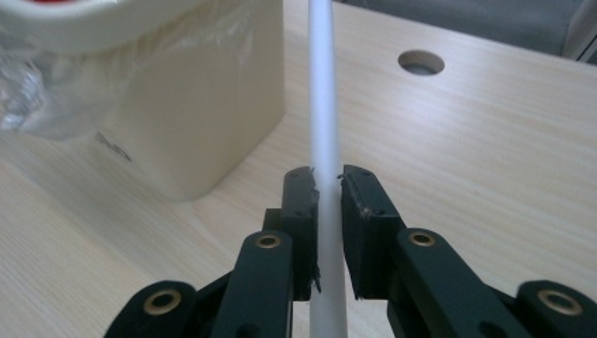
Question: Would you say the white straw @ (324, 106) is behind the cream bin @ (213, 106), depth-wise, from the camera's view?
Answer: No.

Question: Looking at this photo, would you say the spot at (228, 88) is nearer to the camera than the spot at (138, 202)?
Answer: Yes.

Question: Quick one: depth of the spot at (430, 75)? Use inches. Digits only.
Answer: 13.4

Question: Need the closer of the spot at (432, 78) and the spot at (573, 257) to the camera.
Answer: spot at (573, 257)

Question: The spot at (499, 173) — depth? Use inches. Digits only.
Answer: 9.6

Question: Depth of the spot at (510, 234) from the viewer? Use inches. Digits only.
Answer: 8.3

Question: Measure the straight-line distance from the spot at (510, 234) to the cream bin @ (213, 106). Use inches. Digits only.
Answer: 8.7

